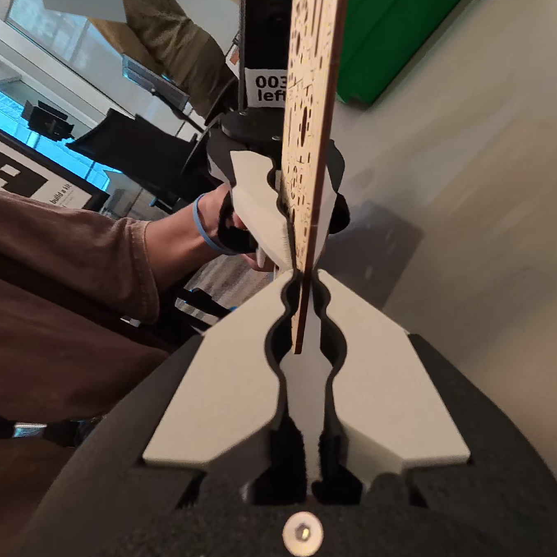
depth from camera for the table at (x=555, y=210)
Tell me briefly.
I'd say 150 mm.
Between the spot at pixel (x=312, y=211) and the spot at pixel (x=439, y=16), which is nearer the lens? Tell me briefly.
The spot at pixel (x=312, y=211), it seems.
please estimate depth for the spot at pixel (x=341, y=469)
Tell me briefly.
Estimated at 169 mm.
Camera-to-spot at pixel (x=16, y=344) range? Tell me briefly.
Its depth is about 284 mm.
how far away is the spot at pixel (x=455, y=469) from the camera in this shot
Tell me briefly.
Roughly 56 mm from the viewpoint.
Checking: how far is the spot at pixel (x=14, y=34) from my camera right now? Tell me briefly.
About 4153 mm from the camera.
